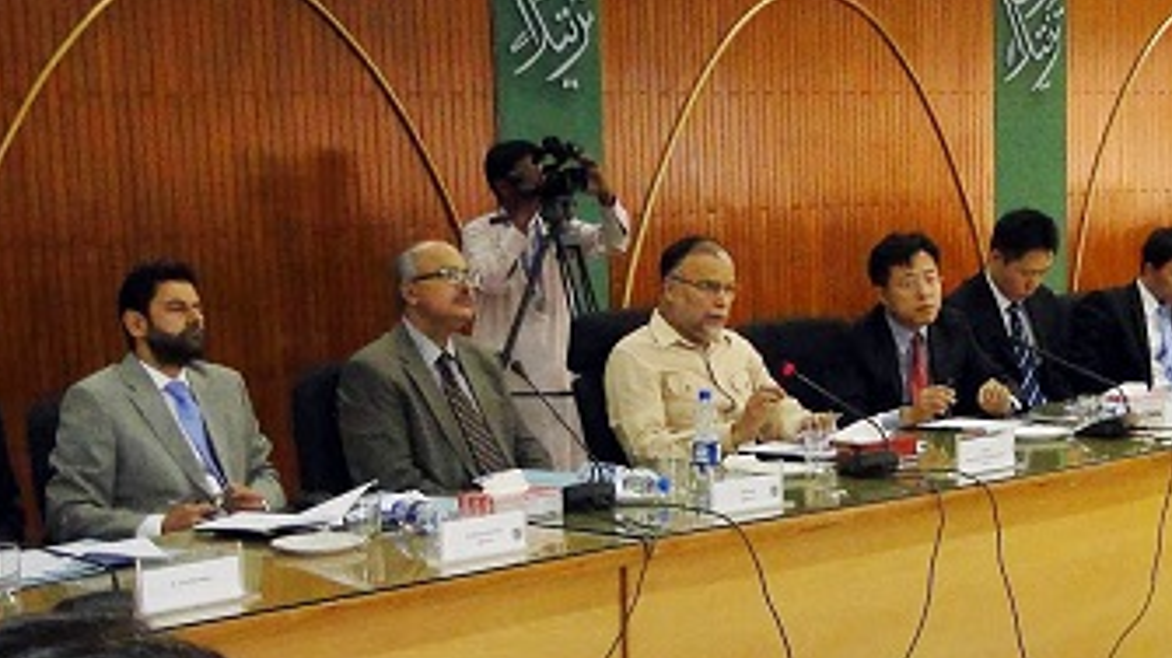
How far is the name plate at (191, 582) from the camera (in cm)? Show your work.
Opposite edges: (135, 593), (245, 576)
Actual size ≈ 17.6 cm
Size in pixels = √((245 - 135)² + (593 - 576)²) = 111 px
Focal length ≈ 2090 px
Depth = focal length × actual size / size in pixels = 2090 × 17.6 / 111 = 331.4 cm
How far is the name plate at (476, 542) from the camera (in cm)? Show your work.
Opposite edges: (434, 544), (527, 533)
Actual size ≈ 16.6 cm
Size in pixels = √((527 - 434)² + (544 - 533)²) = 94 px
Depth = focal length × actual size / size in pixels = 2090 × 16.6 / 94 = 369.1 cm
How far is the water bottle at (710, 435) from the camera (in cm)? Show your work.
Opposite edges: (710, 387), (706, 473)
Actual size ≈ 18.9 cm
Size in pixels = √((710 - 706)² + (473 - 387)²) = 86 px
Depth = focal length × actual size / size in pixels = 2090 × 18.9 / 86 = 459.3 cm
